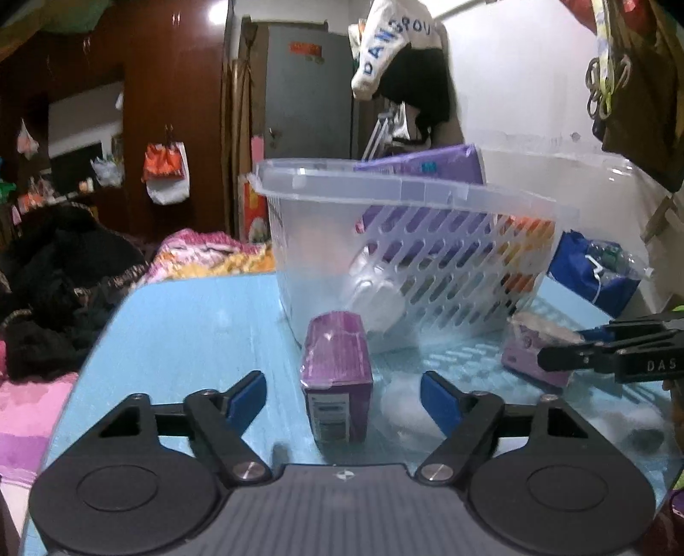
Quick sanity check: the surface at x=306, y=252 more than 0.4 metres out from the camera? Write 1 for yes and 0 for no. 0
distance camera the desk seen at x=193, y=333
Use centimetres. Close to 23.6 centimetres.
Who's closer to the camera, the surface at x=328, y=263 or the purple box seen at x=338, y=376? The purple box seen at x=338, y=376, it seems.
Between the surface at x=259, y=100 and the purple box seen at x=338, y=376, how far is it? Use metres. ~2.709 metres
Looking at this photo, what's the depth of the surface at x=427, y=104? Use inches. Looks like 44.0 inches.
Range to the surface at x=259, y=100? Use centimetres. 214.3 centimetres from the camera.
